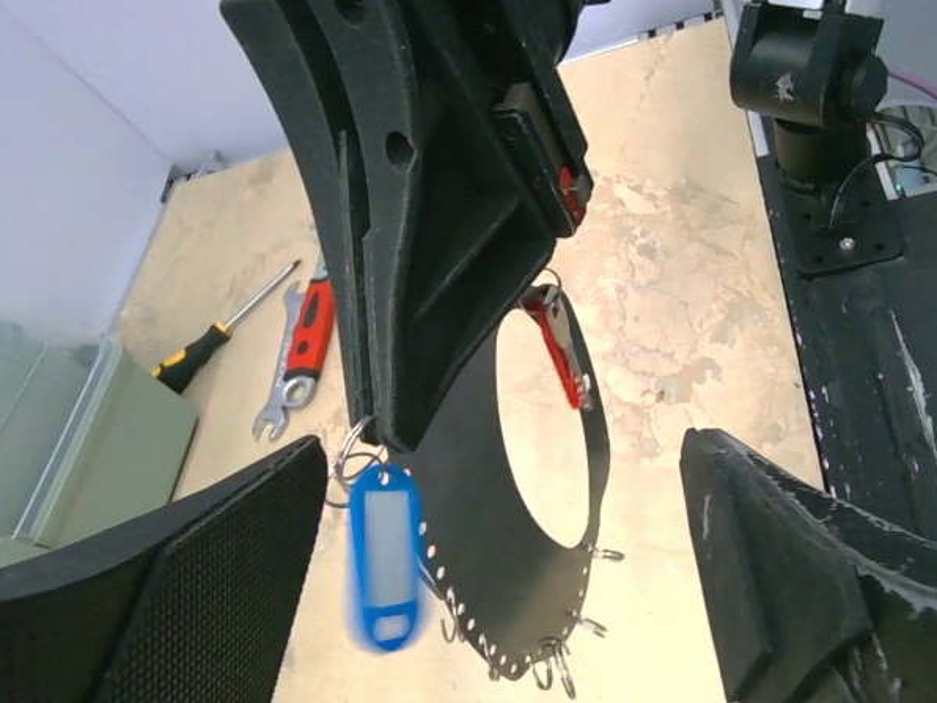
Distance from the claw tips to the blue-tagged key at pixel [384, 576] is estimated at 2.6 in.
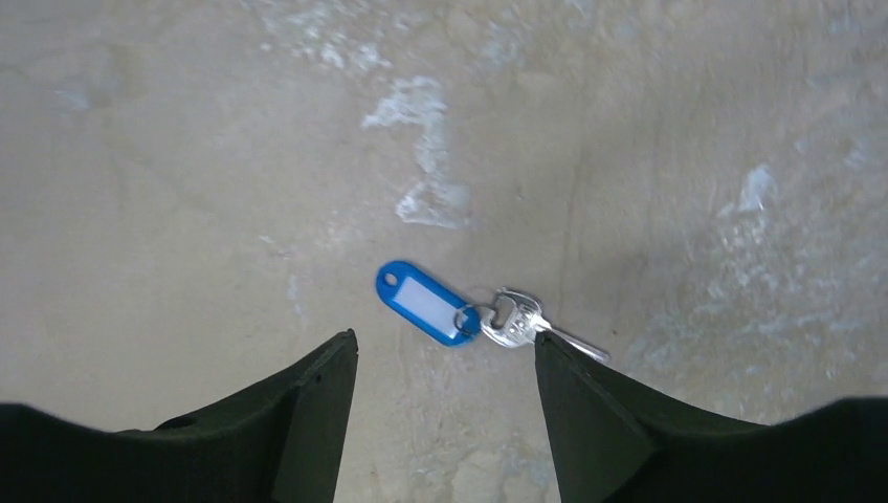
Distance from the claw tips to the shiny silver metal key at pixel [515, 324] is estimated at 2.0 in.
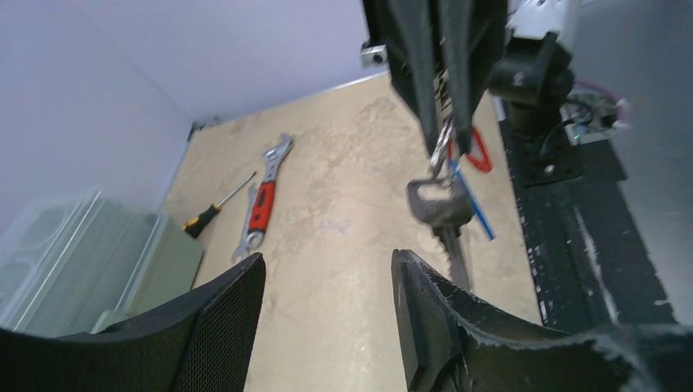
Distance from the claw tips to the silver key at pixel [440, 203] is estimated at 1.9 in.
